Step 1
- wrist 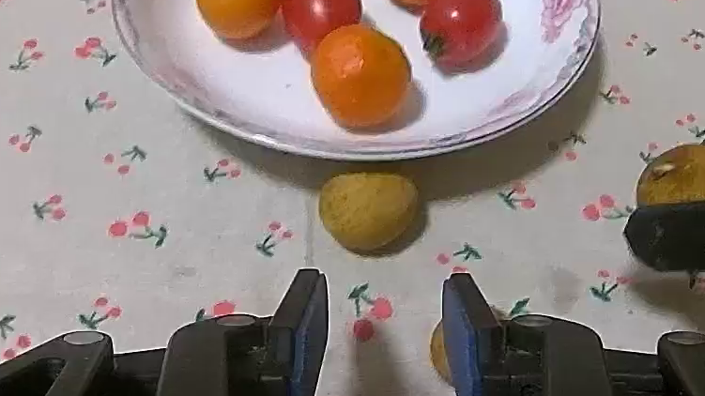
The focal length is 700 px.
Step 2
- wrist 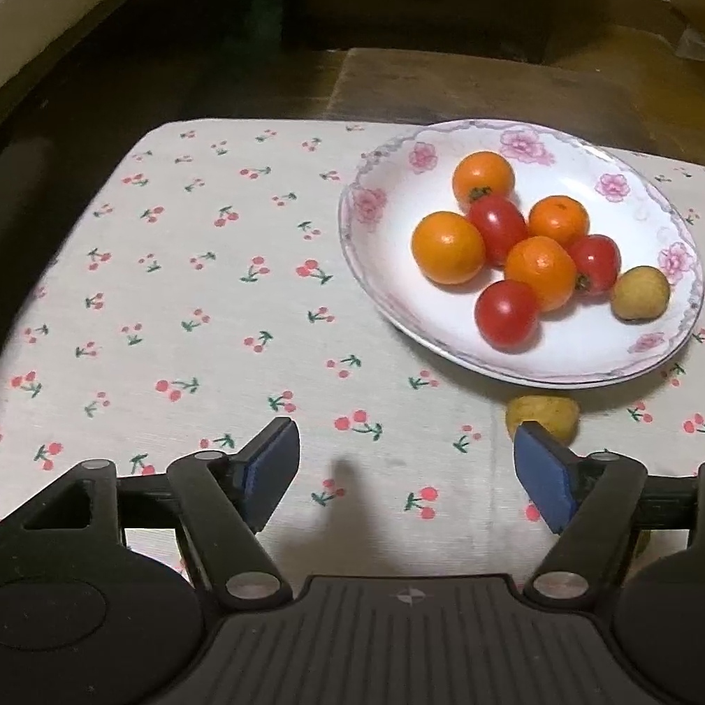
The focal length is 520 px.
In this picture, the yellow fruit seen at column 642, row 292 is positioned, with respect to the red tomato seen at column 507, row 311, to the right.
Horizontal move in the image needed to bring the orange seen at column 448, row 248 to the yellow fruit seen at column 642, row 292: right.
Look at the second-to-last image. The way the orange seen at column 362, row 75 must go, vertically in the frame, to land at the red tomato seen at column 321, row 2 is up.
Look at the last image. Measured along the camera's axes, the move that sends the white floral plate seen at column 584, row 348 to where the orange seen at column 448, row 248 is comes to 6.4 cm left, 4.6 cm up and 0.1 cm forward.
